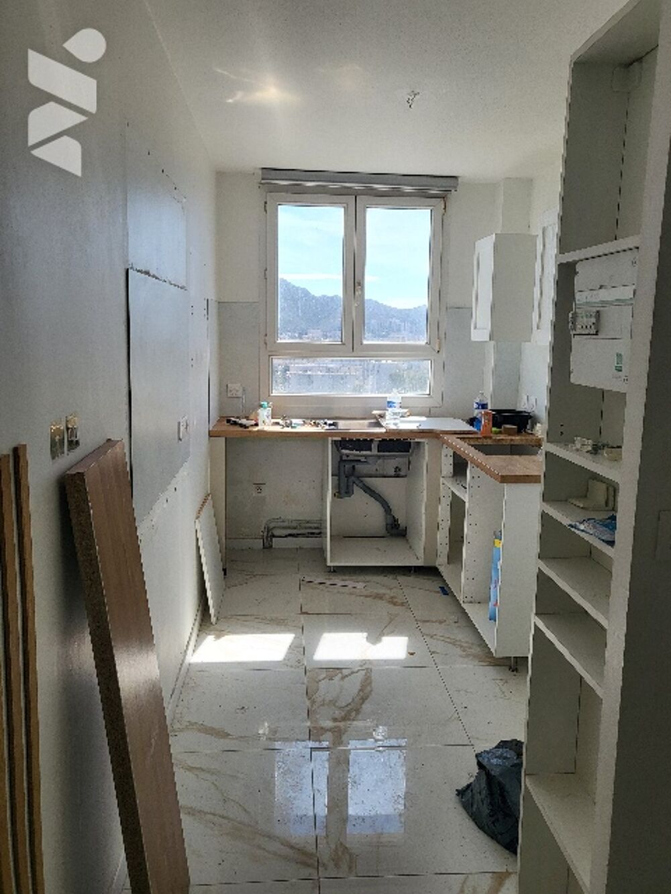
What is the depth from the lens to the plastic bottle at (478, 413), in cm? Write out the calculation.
Edges: (481, 391), (478, 431)
True size parallel to the image plane ≈ 24.9 cm
Apparent size = √((481 − 478)² + (431 − 391)²) = 40 px
Focal length ≈ 670 px
Depth = focal length × true size / apparent size = 670 × 24.9 / 40 = 417.1 cm
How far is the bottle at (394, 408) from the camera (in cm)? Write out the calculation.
Edges: (395, 394), (393, 425)
True size parallel to the image plane ≈ 20.0 cm
Apparent size = √((395 − 393)² + (425 − 394)²) = 31 px
Depth = focal length × true size / apparent size = 670 × 20.0 / 31 = 432.3 cm
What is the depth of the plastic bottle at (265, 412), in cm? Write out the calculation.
Edges: (264, 400), (264, 427)
True size parallel to the image plane ≈ 16.4 cm
Apparent size = 427 − 400 = 27 px
Depth = focal length × true size / apparent size = 670 × 16.4 / 27 = 407.0 cm
